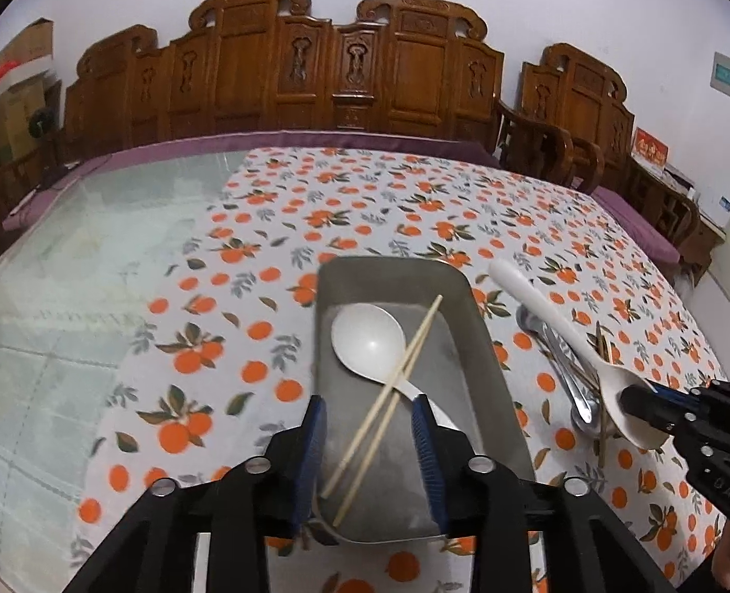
Tell me which of the grey metal tray at (496, 386) and the white spoon at (367, 342) sits nearer to the lens.
Answer:
the grey metal tray
Is pixel (539, 80) or pixel (199, 178) the nearer one?
Answer:
pixel (199, 178)
Please report the distance between the lens and pixel (265, 130).
Answer:
1146 mm
Estimate the camera's range to pixel (281, 581).
Answer:
129 mm
